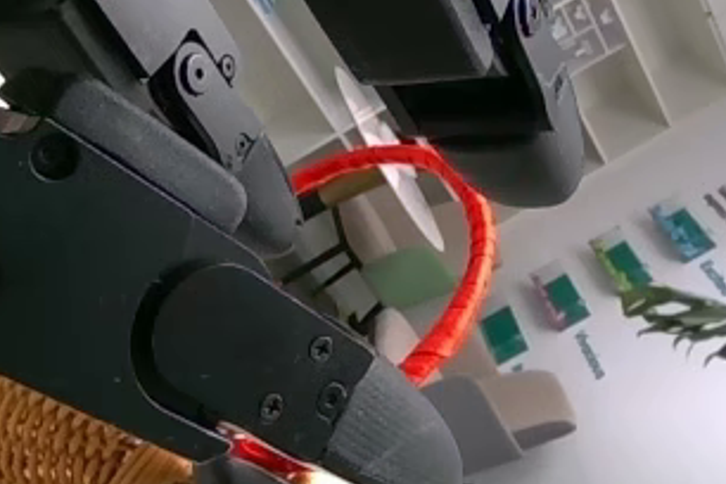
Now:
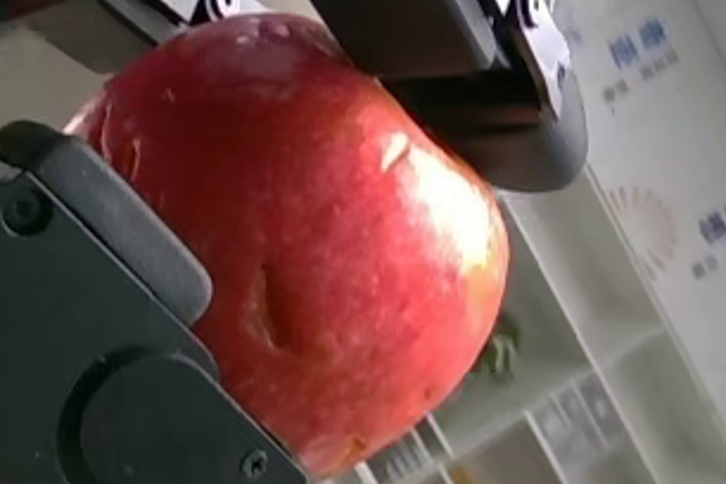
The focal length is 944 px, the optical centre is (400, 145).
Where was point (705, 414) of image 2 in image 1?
[704, 22]
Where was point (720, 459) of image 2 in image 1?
[713, 63]
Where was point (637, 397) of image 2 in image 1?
[641, 6]
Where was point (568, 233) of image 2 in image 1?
out of view
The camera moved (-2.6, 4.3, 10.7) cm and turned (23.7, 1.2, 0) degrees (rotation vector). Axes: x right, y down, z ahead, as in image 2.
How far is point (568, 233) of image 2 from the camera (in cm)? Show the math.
In image 1: out of view, so can't triangulate
Depth: about 388.7 cm
